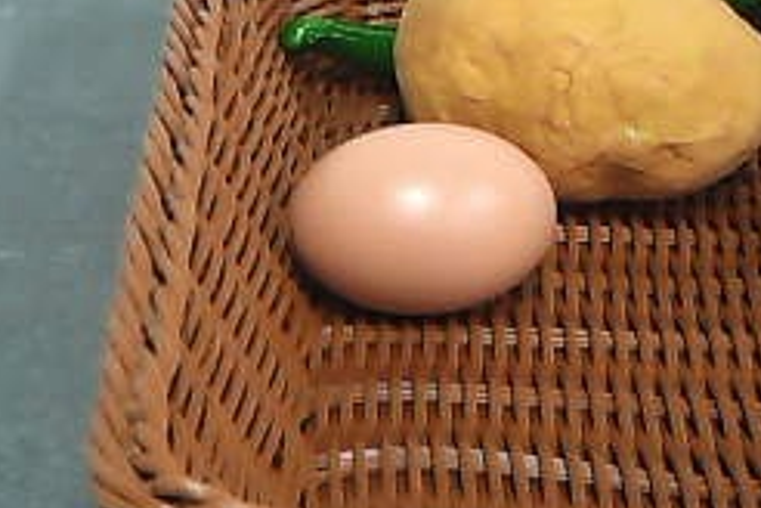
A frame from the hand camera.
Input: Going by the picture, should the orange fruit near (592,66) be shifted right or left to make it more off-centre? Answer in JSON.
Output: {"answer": "right"}
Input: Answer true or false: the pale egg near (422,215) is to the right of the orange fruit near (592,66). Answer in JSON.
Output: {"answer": "false"}
